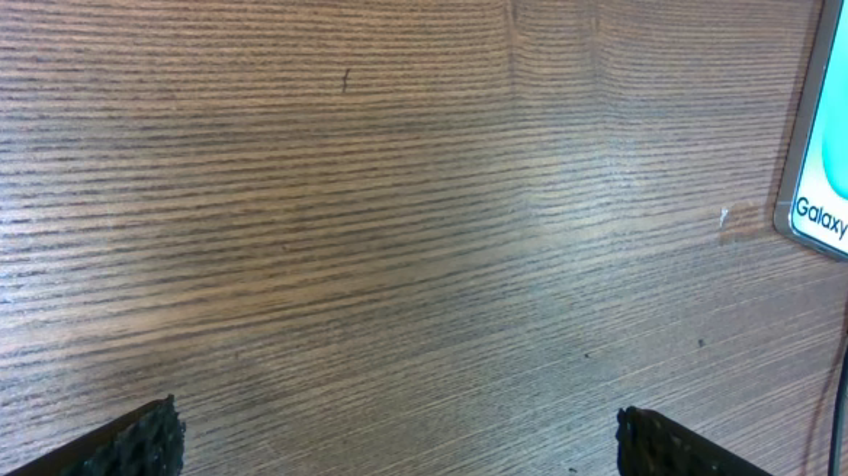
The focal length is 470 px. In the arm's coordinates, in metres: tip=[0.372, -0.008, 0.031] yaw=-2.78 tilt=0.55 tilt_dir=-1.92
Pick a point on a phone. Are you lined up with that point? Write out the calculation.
Phone: at (824, 211)
Spot straight below the gripper: (346, 368)
Offset right in the image ≈ 0.228 m
Offset up in the image ≈ 0.054 m
Image right, in the arm's axes = (cos(yaw), sin(yaw)) = (cos(-2.78), sin(-2.78)) = (-0.935, -0.354)
Image up, in the arm's axes = (-sin(yaw), cos(yaw)) = (0.354, -0.935)
Move = offset right * image right + offset up * image up = 0.228 * (-0.935, -0.354) + 0.054 * (0.354, -0.935) = (-0.194, -0.131) m
Target = tip + move = (0.372, -0.008) + (-0.194, -0.131) = (0.178, -0.139) m
Length of the move = sqrt((-0.194)^2 + (-0.131)^2) = 0.234 m
Lined up (within 0.02 m)? 0.234 >= 0.02, so no
